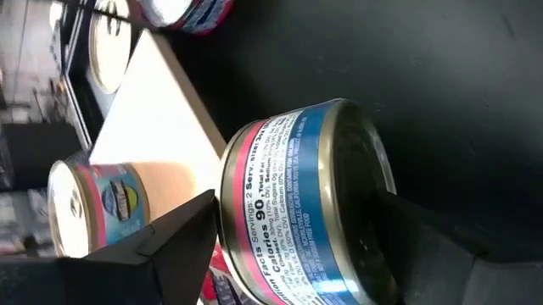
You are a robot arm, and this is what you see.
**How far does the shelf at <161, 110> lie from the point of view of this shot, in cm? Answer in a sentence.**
The distance between the lens and the shelf at <161, 110> is 19.0 cm.

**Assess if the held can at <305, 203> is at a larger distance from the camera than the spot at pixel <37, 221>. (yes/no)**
no

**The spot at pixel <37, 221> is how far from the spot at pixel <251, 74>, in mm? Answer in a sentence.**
The estimated distance from the spot at pixel <37, 221> to the spot at pixel <251, 74> is 3622 mm.

